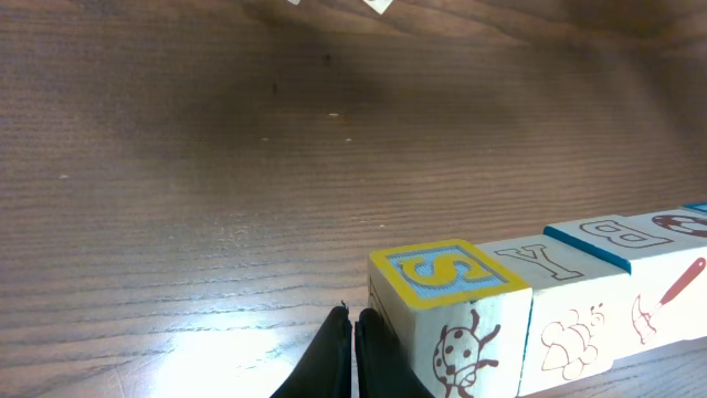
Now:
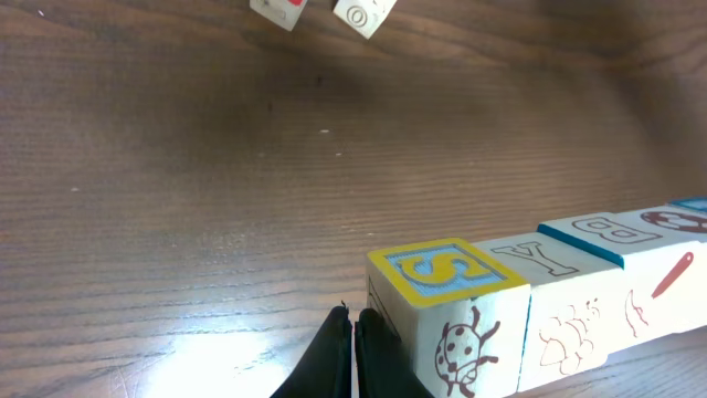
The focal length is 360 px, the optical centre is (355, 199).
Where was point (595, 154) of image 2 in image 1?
[622, 141]
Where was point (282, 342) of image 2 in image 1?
[288, 340]
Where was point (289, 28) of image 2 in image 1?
[296, 1]
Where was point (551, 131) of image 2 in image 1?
[576, 116]
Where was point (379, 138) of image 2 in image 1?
[392, 123]
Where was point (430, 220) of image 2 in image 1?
[445, 211]
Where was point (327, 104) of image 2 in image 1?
[336, 85]
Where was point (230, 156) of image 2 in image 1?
[231, 141]
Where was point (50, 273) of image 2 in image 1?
[38, 266]
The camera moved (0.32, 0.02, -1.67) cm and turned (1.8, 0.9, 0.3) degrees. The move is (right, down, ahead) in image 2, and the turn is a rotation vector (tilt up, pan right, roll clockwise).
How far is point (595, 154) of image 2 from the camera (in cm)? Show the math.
Match in image 1: (622, 141)
Lens distortion: small
Without the rotation = (622, 141) rotated by (-1.8, -0.9, -0.3) degrees = (612, 152)
Disparity in x = 612 - 595 = 17 px
Pixels from centre = 612 - 355 = 257 px
Depth = (focal length * move right - pixels from centre * move ahead) / disparity = (360 * 0.32 - 257 * (-1.67)) / 17 = (115.2 - (-429.19)) / 17 = 544.39 / 17 = 32.0 cm
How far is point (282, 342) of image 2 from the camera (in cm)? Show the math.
Match in image 1: (288, 340)
Lens distortion: small
Without the rotation = (288, 340) rotated by (-1.8, -0.9, -0.3) degrees = (282, 354)
Disparity in y = 354 - 342 = 12 px
Pixels from centre = 354 - 199 = 155 px
Depth = (focal length * move down - pixels from centre * move ahead) / disparity = (360 * 0.02 - 155 * (-1.67)) / 12 = (7.2 - (-258.85)) / 12 = 266.05 / 12 = 22.2 cm
